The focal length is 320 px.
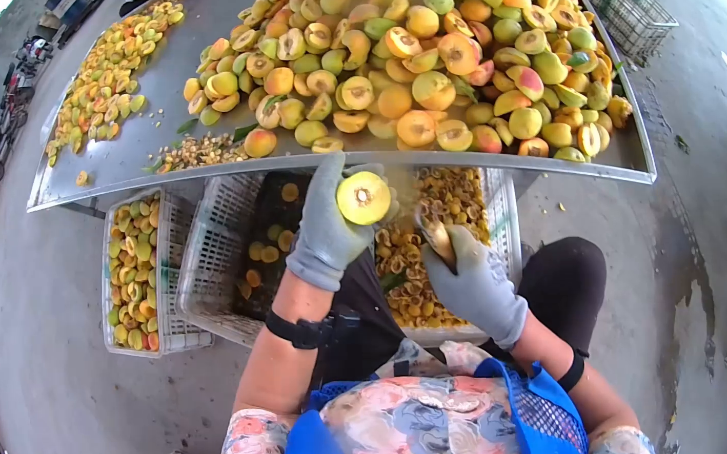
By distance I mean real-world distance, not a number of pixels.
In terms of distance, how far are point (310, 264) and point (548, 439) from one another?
0.965 feet

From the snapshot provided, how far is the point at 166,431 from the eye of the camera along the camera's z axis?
3.072 ft

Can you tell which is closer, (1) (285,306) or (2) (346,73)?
(1) (285,306)

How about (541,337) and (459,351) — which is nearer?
(541,337)

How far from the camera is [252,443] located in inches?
9.33

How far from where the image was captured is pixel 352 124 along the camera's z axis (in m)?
0.544

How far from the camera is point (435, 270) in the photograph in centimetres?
34.0

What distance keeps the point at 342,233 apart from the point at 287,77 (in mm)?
400

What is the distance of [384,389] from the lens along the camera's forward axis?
0.298 metres

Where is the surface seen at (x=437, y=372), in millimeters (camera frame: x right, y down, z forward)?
(97, 192, 378)

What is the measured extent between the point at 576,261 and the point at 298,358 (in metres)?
0.413

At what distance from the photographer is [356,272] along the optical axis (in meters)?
0.468

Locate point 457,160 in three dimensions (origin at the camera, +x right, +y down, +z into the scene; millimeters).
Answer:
(152, -111, 490)

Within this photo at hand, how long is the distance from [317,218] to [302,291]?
82mm

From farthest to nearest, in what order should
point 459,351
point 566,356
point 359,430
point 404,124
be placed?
point 404,124 → point 459,351 → point 566,356 → point 359,430

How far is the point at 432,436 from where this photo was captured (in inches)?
8.62

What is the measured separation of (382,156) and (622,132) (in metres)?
0.522

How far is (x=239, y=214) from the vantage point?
95.0 centimetres

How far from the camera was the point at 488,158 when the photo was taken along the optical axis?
0.476 m

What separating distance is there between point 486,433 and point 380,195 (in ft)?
0.922

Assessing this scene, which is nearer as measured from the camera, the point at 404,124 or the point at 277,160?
the point at 404,124

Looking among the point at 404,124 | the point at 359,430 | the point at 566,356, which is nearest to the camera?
the point at 359,430

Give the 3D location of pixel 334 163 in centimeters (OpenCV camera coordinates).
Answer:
(-3.3, -7.0, 34.4)
